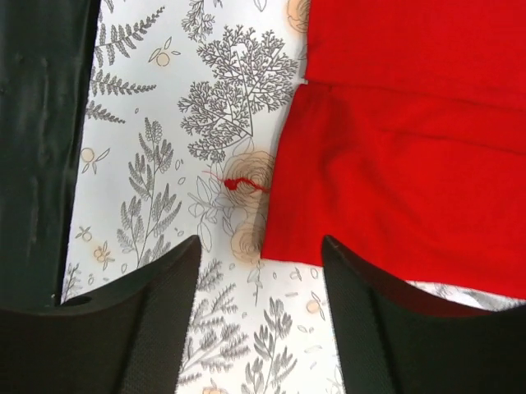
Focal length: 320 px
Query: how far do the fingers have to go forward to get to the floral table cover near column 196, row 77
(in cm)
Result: Approximately 9.6 cm
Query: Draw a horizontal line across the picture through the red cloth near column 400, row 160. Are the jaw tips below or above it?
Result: Below
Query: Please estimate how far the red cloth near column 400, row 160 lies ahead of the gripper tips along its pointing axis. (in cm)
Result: Approximately 7.1 cm
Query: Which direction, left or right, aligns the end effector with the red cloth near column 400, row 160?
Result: Right
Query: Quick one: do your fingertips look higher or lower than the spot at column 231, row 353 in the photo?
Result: Higher
